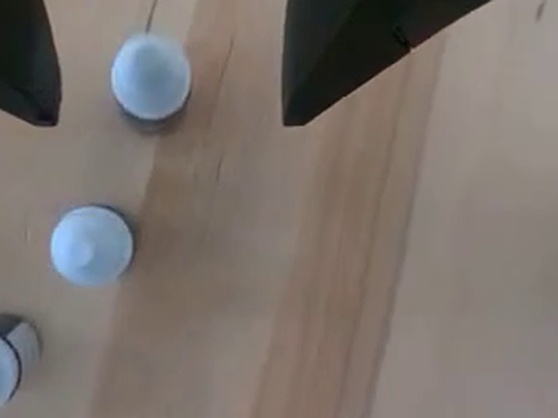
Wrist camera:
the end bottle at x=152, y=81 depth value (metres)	0.12
